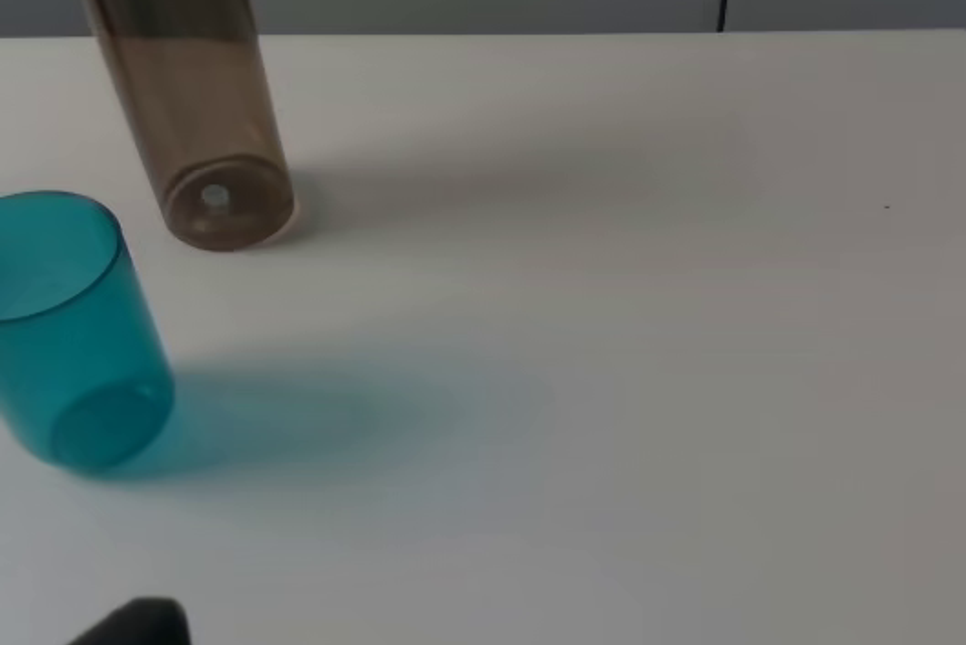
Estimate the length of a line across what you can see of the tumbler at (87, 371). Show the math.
Physical size ~ 10.5 cm
Opposite edges: (87, 200), (87, 470)
Size in pixels = 470 - 200 = 270 px
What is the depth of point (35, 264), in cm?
42.7
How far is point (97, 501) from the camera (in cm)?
42.9
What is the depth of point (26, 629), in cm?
39.5
